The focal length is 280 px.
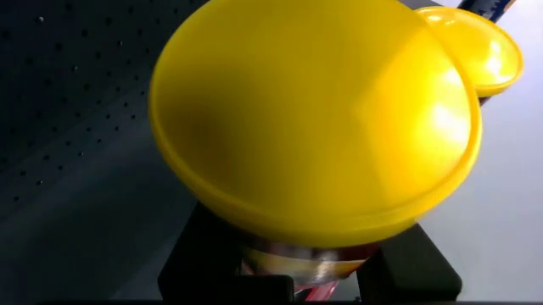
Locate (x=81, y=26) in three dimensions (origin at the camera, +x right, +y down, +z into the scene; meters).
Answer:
(-0.181, -0.124, 0.265)

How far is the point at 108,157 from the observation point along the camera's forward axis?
0.35m

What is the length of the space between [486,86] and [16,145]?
1.256 feet

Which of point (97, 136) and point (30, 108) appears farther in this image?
point (97, 136)

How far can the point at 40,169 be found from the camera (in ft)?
0.98

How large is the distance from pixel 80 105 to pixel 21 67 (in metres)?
0.06

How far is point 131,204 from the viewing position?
1.051 ft

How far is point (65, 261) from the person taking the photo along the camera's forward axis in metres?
0.29

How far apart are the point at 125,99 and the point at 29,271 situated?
8.10 inches

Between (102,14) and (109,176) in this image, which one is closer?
(102,14)

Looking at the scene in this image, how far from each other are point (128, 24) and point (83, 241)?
0.24 metres

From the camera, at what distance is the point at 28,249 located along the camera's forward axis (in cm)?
29.0

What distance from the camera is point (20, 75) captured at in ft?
0.82

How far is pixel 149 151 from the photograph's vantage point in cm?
35.5

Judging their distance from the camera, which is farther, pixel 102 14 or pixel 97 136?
pixel 97 136

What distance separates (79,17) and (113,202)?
19.2 cm

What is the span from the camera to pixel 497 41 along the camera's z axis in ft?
0.50

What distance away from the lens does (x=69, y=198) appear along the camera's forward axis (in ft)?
1.05

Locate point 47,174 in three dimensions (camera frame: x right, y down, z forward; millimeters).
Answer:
(-248, 20, 307)

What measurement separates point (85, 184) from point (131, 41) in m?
0.17

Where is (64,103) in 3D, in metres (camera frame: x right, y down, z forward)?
(-0.215, -0.055, 0.288)
